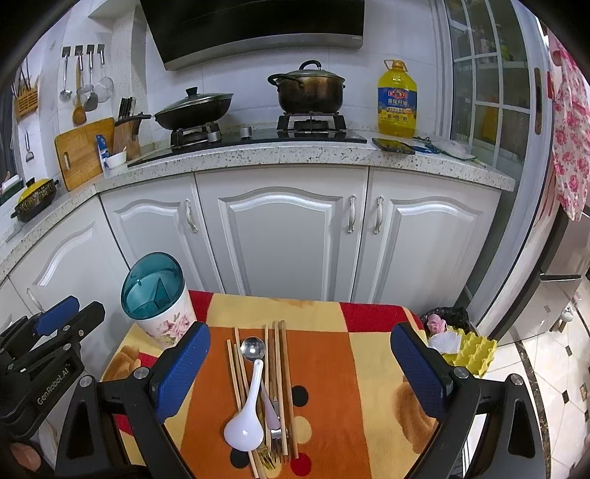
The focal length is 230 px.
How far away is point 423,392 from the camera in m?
0.07

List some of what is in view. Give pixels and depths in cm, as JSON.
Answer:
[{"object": "yellow egg carton", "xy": [470, 352], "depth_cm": 52.5}, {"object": "white ceramic spoon", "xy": [245, 429], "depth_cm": 23.2}, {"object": "metal spoon", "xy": [253, 348], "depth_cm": 34.1}, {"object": "blanket-covered table", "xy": [369, 369], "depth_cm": 32.1}, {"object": "black rubbish bag", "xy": [448, 317], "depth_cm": 68.5}, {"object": "floral utensil holder", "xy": [168, 324], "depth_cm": 29.7}]

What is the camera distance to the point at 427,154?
441mm

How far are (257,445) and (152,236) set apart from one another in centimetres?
71.5

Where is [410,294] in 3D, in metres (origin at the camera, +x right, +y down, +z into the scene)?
(0.403, 0.120, 0.737)

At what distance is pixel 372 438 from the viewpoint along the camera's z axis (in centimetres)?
22.8

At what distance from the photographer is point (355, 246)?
633mm

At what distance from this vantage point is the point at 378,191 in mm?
524

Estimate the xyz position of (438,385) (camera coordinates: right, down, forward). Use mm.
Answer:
(51, 45, 61)

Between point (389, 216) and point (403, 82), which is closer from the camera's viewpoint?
point (389, 216)

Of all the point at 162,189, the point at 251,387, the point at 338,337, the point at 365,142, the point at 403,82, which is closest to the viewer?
the point at 251,387

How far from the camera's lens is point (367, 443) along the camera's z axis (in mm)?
222

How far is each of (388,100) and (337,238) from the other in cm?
63.6

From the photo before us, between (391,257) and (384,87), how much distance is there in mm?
693

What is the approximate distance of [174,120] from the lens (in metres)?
0.61

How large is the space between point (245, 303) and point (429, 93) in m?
1.19

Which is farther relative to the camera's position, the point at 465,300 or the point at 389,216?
the point at 465,300

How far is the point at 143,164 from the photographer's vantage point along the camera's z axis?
535 mm
